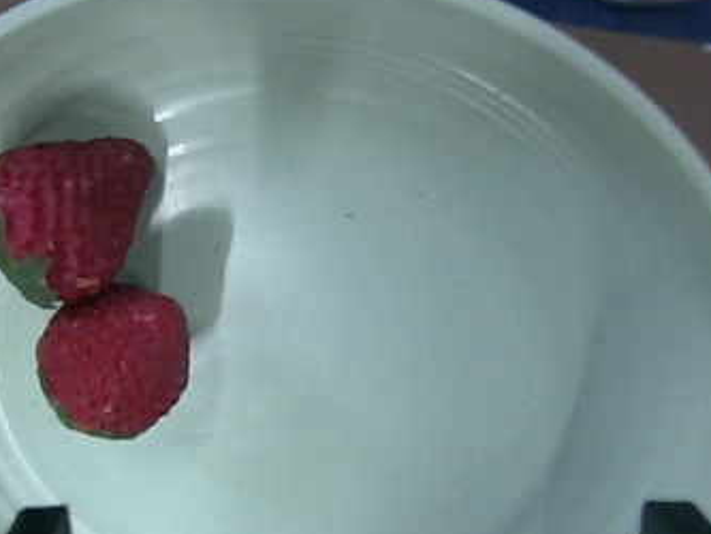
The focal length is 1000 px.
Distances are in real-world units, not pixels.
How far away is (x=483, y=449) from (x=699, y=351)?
0.169 ft

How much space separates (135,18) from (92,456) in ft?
0.36

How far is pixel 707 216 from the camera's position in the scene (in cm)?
18.0

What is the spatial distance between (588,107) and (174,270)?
8.9 centimetres

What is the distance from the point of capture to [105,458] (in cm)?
23.1

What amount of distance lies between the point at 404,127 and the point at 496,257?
0.03 metres

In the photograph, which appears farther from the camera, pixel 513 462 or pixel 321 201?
pixel 513 462

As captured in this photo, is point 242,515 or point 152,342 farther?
point 242,515

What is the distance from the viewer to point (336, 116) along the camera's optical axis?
0.620ft

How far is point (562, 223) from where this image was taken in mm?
195

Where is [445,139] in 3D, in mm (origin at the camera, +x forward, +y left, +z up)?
(189, -17, 24)

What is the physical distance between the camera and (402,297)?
208 mm

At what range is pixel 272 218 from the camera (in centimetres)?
20.2

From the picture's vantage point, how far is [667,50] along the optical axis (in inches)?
7.41

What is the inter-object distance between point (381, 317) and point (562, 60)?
69mm

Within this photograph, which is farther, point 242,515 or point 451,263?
point 242,515

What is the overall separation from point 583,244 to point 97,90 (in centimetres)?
9.7

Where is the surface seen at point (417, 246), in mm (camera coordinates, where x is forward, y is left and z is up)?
(203, -12, 4)

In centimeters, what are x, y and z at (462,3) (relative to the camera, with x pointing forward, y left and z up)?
(16.0, -1.7, 4.2)

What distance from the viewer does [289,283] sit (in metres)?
0.21

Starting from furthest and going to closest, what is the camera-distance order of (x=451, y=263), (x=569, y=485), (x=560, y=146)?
(x=569, y=485)
(x=451, y=263)
(x=560, y=146)

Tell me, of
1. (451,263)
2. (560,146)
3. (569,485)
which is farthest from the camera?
(569,485)

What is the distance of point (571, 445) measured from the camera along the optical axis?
22.1cm
